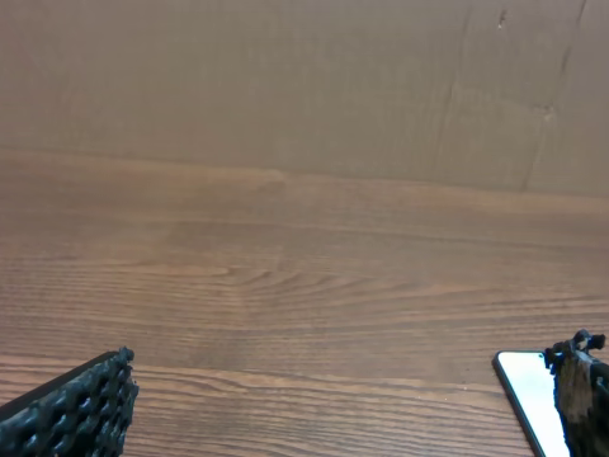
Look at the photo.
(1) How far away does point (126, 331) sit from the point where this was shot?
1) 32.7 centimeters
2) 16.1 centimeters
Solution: 1
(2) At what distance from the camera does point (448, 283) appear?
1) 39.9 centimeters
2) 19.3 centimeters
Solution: 1
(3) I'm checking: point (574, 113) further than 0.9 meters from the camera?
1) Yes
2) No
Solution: 2
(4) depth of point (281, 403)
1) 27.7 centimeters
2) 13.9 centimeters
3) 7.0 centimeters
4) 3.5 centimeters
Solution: 1
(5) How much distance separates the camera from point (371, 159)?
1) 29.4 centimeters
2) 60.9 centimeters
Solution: 2
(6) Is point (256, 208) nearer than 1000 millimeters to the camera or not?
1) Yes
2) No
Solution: 1
